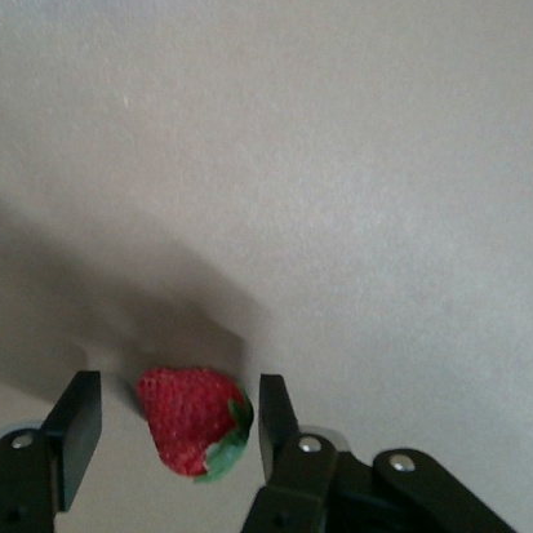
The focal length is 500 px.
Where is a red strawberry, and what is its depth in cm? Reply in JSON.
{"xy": [199, 413], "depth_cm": 14.4}
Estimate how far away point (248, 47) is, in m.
0.141
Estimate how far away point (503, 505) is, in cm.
18.7
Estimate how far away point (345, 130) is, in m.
0.150
